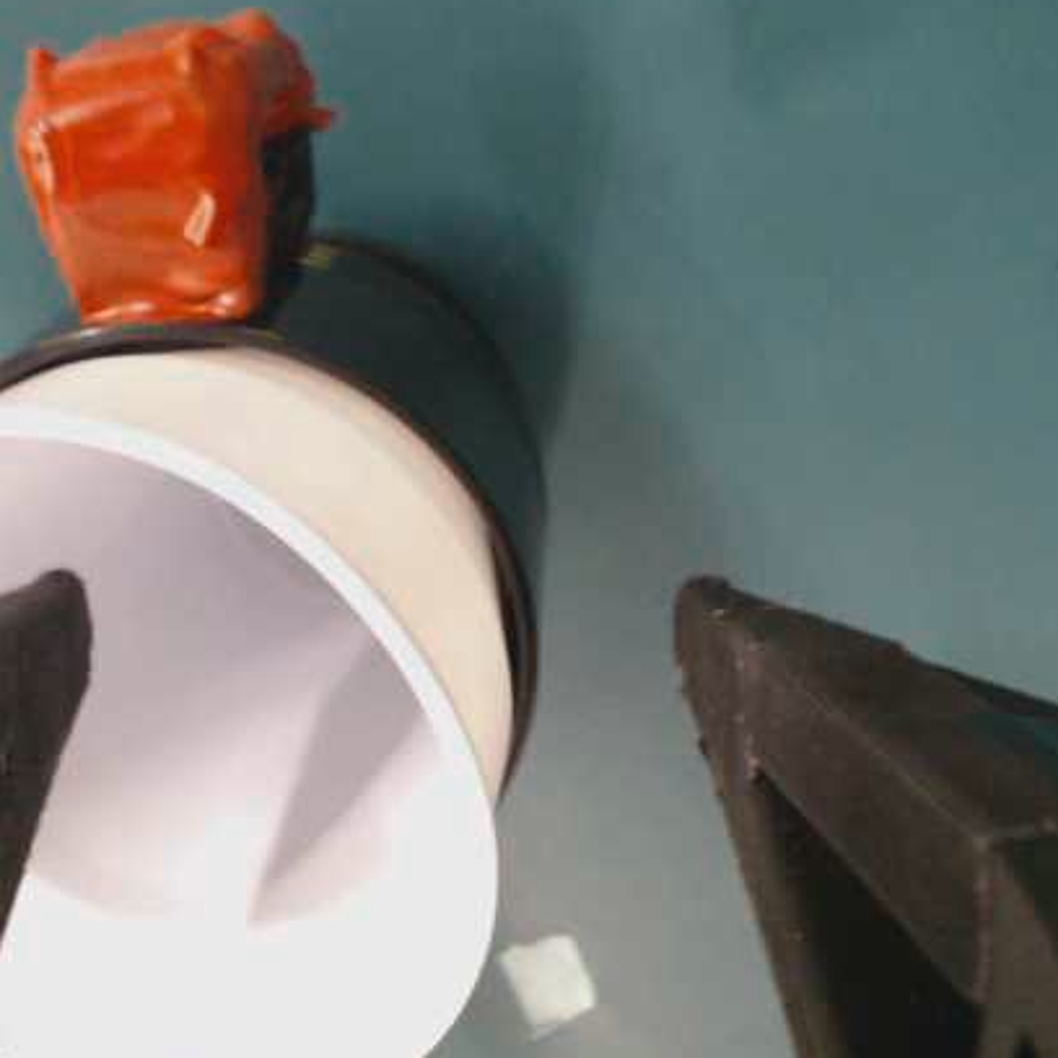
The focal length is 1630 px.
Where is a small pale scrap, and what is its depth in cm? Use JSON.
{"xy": [548, 973], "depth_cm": 26.1}
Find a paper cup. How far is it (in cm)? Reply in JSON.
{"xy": [294, 506], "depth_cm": 13.2}
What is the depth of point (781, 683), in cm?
9.8
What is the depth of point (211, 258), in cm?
15.4
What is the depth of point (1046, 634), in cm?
23.1
